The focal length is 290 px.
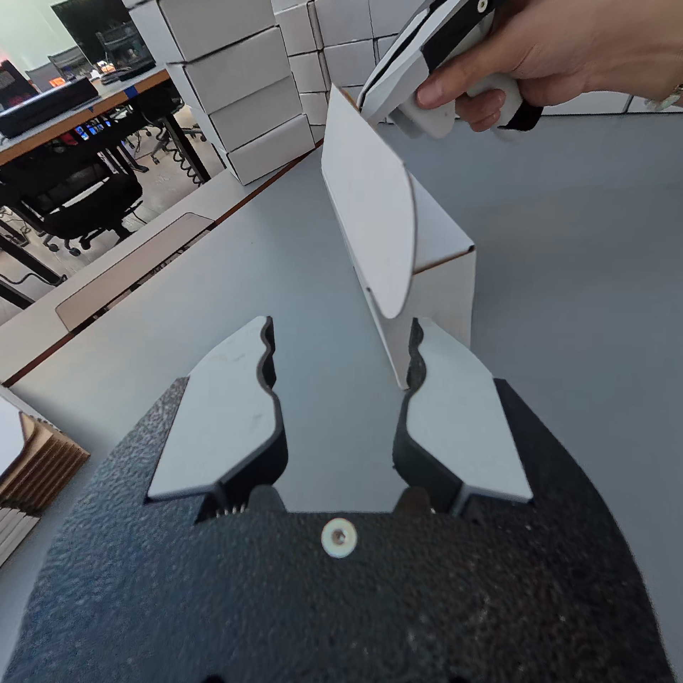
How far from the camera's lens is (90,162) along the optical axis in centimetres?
170.4

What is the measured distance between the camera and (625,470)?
155 mm

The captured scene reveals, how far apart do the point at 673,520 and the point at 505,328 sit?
13.2cm

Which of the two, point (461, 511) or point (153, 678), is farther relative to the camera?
point (461, 511)

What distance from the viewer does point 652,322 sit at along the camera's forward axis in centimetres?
19.6

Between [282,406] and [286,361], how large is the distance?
43 millimetres

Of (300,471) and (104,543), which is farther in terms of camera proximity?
(300,471)

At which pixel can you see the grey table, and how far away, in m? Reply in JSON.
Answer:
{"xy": [554, 258], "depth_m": 0.248}

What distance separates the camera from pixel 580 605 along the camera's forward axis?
45 millimetres

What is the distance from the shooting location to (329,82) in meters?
0.518

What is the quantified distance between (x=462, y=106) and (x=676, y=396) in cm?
25.1

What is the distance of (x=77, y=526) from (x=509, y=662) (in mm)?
74

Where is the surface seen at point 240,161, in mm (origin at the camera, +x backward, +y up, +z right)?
(-486, 306, -171)

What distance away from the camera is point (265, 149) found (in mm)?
491

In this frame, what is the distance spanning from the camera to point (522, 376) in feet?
0.649

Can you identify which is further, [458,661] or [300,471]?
[300,471]

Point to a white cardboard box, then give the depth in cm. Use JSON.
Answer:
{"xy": [439, 295], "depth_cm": 13.6}

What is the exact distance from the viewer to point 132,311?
1.215 feet

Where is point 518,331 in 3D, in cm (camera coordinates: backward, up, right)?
(-21.8, 0.7, 13.4)
